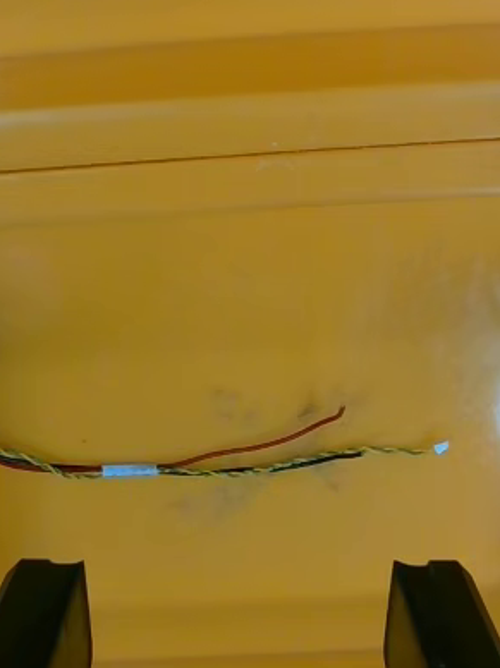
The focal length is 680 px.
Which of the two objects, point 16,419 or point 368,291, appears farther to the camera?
point 16,419

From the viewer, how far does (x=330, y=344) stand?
0.271 m

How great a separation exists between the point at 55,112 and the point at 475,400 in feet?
0.680

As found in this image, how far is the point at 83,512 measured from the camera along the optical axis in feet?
1.028

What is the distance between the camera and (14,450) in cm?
29.4

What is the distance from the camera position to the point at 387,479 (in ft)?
1.012

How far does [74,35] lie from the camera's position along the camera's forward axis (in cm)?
20.6

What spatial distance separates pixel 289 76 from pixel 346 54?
30 mm

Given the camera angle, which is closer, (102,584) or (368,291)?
(368,291)

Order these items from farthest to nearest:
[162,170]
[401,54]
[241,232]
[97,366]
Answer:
1. [97,366]
2. [241,232]
3. [401,54]
4. [162,170]

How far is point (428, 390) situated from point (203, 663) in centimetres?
19.4

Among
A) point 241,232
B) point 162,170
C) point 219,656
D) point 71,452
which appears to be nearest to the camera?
point 162,170

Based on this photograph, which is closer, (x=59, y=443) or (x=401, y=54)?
(x=401, y=54)

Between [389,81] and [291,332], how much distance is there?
0.124 meters

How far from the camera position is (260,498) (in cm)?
31.2

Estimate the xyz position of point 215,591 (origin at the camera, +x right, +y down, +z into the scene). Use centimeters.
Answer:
(-1.7, 12.3, 34.2)

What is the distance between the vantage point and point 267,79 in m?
0.172

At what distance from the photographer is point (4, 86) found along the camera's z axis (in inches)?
7.23

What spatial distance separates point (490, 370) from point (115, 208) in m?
0.177

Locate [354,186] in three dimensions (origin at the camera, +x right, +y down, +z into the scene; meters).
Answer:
(0.027, -0.038, 0.170)

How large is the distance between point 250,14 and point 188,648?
0.306 meters

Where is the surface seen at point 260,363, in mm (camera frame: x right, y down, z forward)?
(4, 11, 275)

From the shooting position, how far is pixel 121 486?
30.6 centimetres
